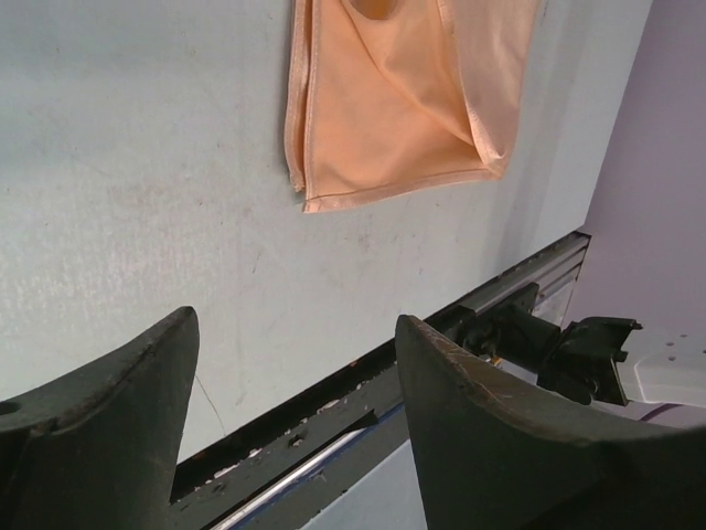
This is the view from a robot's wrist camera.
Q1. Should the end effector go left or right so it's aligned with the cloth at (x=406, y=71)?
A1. right

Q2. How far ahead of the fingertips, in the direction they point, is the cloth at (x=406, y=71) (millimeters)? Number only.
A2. 209

